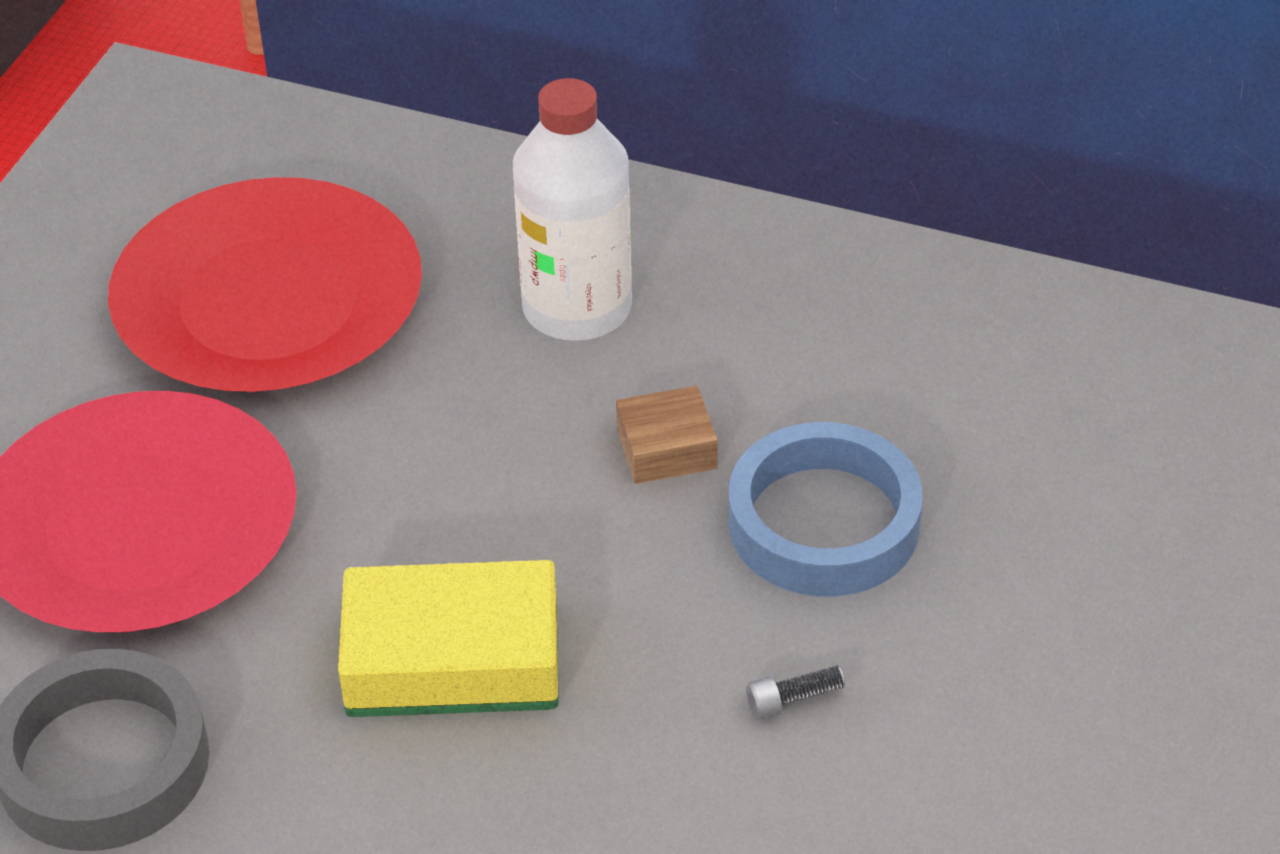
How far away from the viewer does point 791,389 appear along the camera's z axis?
4.595 feet

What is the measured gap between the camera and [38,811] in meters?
1.189

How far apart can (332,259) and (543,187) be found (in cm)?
17.1

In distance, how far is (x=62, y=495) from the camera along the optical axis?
135.1 centimetres

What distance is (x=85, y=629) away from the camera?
4.176ft

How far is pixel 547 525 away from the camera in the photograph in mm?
1336

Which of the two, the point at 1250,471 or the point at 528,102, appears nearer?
the point at 1250,471

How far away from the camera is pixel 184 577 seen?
4.297 feet

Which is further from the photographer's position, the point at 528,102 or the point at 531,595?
the point at 528,102

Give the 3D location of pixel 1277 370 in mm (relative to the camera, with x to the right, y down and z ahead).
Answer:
(343, -30, 1404)

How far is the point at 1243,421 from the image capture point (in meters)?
1.379

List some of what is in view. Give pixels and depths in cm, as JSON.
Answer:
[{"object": "plate", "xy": [140, 510], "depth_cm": 134.2}, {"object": "bolt", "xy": [790, 690], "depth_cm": 124.3}]

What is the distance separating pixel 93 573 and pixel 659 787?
313mm

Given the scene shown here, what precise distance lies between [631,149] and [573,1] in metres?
0.123

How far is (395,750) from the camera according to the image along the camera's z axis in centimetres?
123.9

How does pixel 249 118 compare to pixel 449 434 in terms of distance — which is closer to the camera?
pixel 449 434

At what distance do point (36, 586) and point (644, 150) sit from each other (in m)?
0.638

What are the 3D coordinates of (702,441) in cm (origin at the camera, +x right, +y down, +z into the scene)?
(3.2, 0.7, 134.5)
